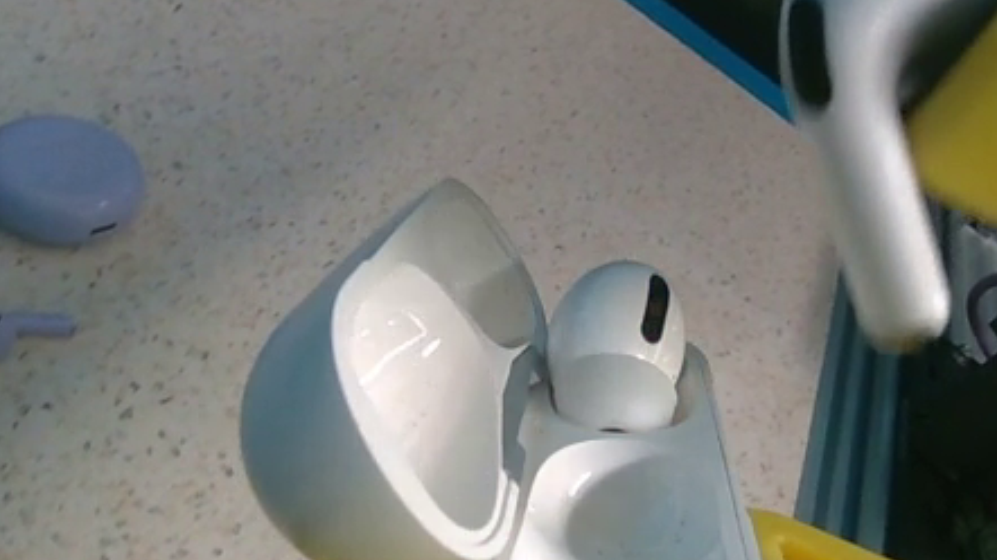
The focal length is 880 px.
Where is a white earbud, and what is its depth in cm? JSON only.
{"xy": [616, 326], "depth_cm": 8.6}
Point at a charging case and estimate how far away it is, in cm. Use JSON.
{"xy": [411, 455], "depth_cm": 5.9}
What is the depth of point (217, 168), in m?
0.346
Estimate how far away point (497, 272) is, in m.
0.097
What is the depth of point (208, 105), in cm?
36.6
